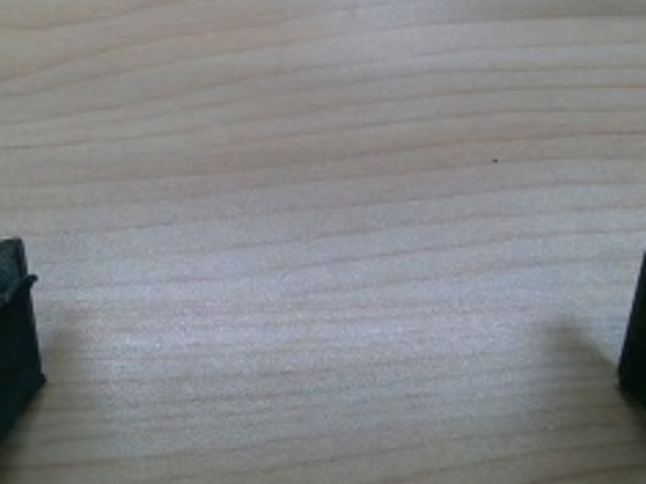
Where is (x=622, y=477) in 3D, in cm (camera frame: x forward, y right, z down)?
(9.5, 4.5, 3.6)

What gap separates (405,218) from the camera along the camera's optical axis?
0.110 m

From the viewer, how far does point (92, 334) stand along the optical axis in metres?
0.097

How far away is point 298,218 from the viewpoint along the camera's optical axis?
0.108 metres

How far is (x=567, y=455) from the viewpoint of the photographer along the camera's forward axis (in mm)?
95

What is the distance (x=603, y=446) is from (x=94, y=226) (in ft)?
0.301

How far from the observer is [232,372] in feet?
0.315

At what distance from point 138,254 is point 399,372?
0.161 ft

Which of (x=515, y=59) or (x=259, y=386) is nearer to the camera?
(x=259, y=386)

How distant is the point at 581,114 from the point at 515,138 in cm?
1.5

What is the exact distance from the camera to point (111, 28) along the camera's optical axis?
0.124 metres

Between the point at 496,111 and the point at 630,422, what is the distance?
0.200 feet

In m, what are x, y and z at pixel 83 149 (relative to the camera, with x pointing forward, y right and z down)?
(0.111, -0.046, -0.018)

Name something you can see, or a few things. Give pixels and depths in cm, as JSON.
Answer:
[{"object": "bare wooden table", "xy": [303, 130], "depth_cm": 11.6}]

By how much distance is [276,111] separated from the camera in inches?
4.64

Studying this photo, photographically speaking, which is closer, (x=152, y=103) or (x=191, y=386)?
(x=191, y=386)

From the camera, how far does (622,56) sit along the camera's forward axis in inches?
5.12
